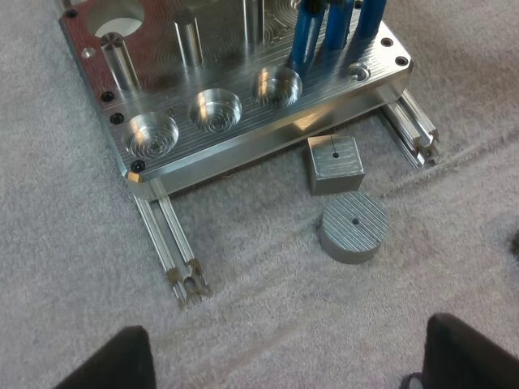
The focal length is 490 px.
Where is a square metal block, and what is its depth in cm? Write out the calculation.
Location: (334, 164)
Opposite edges: (306, 167), (360, 160)
Span in the image = √((360 − 306)² + (167 − 160)²) = 54 px
True span ≈ 4.3 cm
Depth = focal length × true span / span in the image = 490 × 4.3 / 54 = 39.0 cm
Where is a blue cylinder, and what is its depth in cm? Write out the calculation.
Location: (371, 12)
Opposite edges: (360, 15), (381, 21)
Span in the image = √((381 − 360)² + (21 − 15)²) = 22 px
True span ≈ 1.8 cm
Depth = focal length × true span / span in the image = 490 × 1.8 / 22 = 40.1 cm
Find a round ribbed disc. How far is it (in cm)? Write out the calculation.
Location: (353, 227)
Opposite edges: (335, 259), (368, 196)
Span in the image = √((368 − 335)² + (259 − 196)²) = 71 px
True span ≈ 5.5 cm
Depth = focal length × true span / span in the image = 490 × 5.5 / 71 = 38.0 cm
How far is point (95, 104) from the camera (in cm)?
38.0
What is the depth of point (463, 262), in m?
0.387
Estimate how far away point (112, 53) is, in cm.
35.0
